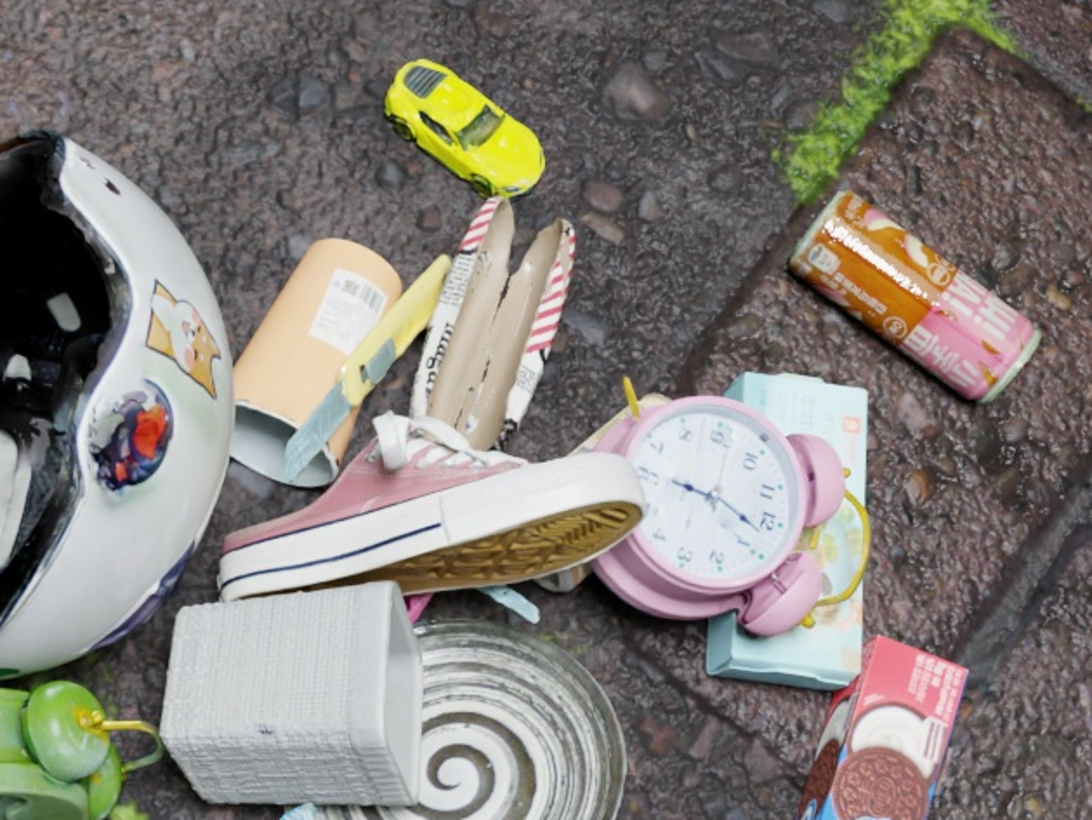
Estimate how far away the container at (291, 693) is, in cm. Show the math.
Endpoints: (164, 693), (423, 693)
Actual size ≈ 13.0 cm
Apparent size = 423 - 164 = 259 px
Focal length ≈ 1590 px
Depth = focal length * actual size / apparent size = 1590 * 13.0 / 259 = 79.8 cm
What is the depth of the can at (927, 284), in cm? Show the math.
Endpoints: (813, 224), (1017, 374)
Actual size ≈ 15.1 cm
Apparent size = sqrt((1017 - 813)^2 + (374 - 224)^2) = 253 px
Depth = focal length * actual size / apparent size = 1590 * 15.1 / 253 = 94.9 cm
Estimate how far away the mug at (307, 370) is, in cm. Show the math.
Endpoints: (347, 239), (265, 478)
Actual size ≈ 13.9 cm
Apparent size = sqrt((347 - 265)^2 + (478 - 239)^2) = 253 px
Depth = focal length * actual size / apparent size = 1590 * 13.9 / 253 = 87.4 cm
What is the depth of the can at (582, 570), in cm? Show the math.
Endpoints: (646, 393), (553, 592)
Actual size ≈ 12.2 cm
Apparent size = sqrt((646 - 553)^2 + (592 - 393)^2) = 220 px
Depth = focal length * actual size / apparent size = 1590 * 12.2 / 220 = 88.2 cm
